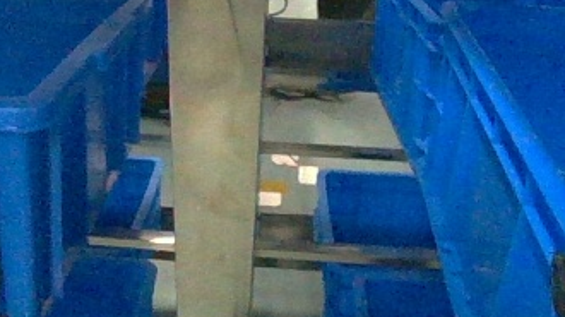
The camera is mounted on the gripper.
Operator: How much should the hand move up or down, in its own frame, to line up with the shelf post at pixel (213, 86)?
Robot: down 2.8in
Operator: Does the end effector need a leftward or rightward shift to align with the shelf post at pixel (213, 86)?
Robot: left
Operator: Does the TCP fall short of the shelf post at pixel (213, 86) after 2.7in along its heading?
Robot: yes
